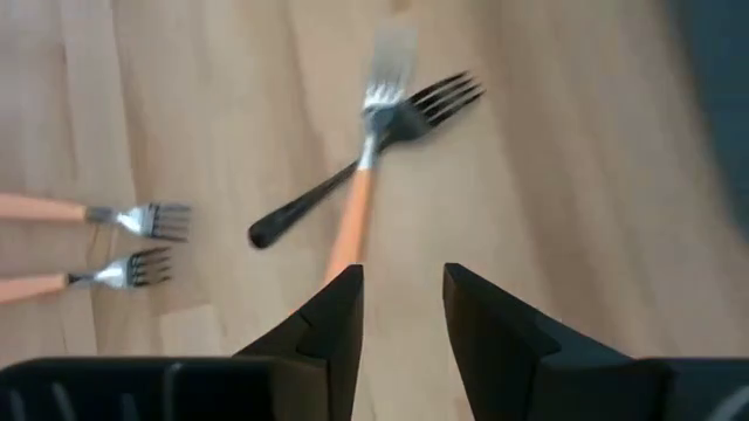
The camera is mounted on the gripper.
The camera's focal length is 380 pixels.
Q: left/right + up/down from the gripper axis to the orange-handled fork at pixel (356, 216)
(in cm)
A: Left 2.0 cm, down 2.9 cm
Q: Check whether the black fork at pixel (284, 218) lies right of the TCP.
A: No
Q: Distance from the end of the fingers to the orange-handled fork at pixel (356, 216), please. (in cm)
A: About 12.8 cm
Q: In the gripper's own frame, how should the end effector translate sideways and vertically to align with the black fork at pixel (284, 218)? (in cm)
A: Left 6.6 cm, down 3.3 cm
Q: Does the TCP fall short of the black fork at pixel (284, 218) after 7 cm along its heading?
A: Yes
